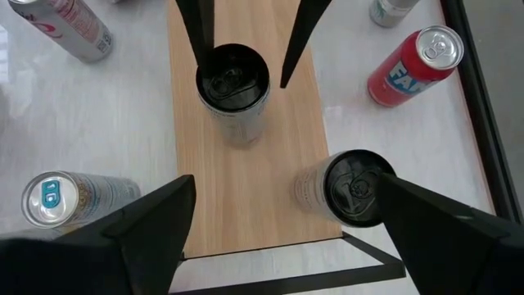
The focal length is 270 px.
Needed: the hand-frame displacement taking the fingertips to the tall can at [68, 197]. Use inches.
Left: 7.5 in; down: 2.9 in; forward: 4.5 in
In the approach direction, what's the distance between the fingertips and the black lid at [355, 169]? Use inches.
Roughly 3.1 in
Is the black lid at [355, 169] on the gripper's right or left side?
Right
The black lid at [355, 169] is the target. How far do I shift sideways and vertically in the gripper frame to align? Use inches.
Right: 2.2 in; down: 1.0 in
